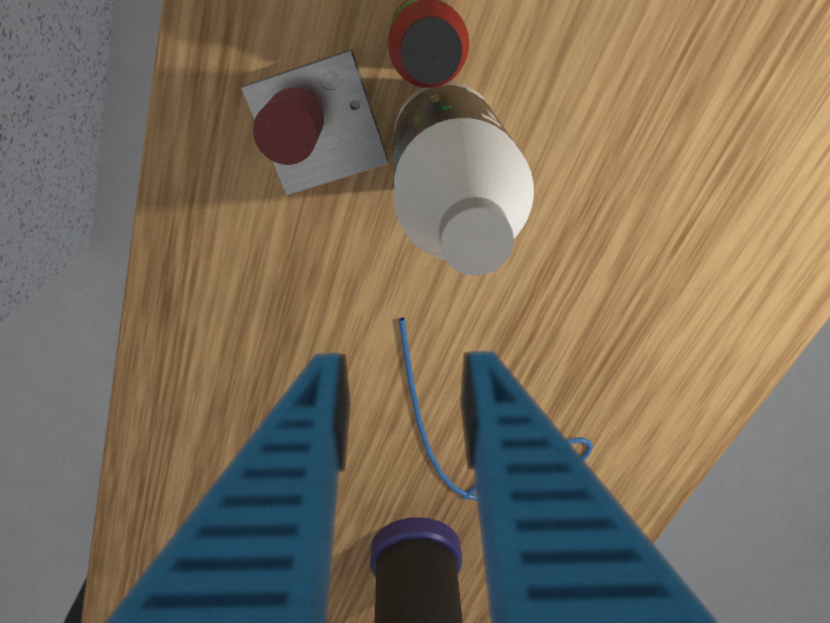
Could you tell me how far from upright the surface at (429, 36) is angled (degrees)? 90
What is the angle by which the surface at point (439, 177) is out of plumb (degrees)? 30
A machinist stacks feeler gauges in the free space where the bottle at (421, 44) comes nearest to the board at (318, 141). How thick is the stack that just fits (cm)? 2.3
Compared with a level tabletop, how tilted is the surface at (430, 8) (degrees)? 65
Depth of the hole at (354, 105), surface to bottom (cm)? 0.9
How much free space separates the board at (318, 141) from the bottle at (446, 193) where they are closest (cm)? 0.7
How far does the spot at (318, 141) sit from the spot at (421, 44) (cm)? 12.0
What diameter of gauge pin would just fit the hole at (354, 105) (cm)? 0.6
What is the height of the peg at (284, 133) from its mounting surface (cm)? 4.3
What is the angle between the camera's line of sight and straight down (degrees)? 30
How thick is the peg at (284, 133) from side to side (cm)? 3.6
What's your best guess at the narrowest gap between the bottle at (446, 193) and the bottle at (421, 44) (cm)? 0.8
